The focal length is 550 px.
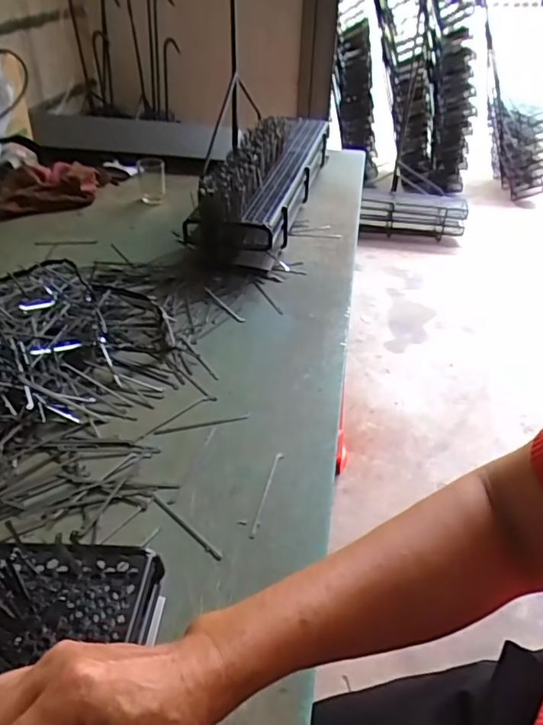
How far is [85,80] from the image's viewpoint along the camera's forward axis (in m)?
1.98

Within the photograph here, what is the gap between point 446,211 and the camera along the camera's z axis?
257.7 centimetres

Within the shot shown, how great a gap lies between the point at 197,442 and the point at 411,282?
1.81 metres

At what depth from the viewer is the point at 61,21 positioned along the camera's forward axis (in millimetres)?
1840

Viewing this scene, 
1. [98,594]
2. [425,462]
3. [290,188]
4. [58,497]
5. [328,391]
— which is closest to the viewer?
[98,594]

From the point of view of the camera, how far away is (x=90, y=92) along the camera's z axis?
6.595 ft

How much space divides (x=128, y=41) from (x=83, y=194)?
1.00m

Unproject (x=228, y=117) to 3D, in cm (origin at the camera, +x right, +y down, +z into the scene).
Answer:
(-9.7, -55.2, 123.3)

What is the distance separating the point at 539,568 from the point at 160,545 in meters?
0.32

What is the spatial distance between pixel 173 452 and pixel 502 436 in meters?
1.17

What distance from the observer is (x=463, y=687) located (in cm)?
42.4

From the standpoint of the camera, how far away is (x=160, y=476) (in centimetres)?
57.0

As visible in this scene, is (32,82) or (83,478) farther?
(32,82)

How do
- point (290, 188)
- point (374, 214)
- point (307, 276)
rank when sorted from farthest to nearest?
point (374, 214) → point (290, 188) → point (307, 276)

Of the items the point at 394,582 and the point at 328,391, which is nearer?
the point at 394,582

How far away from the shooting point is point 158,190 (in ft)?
3.89

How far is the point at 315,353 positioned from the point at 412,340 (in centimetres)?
124.2

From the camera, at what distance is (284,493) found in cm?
55.4

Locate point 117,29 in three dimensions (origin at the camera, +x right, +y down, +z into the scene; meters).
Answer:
(-0.512, -1.109, 1.823)

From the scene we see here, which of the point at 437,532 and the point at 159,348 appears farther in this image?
the point at 159,348

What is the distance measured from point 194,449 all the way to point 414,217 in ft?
7.47

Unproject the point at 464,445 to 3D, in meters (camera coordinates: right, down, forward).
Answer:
(0.517, 0.221, 1.463)

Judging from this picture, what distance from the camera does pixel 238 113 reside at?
1.22 meters
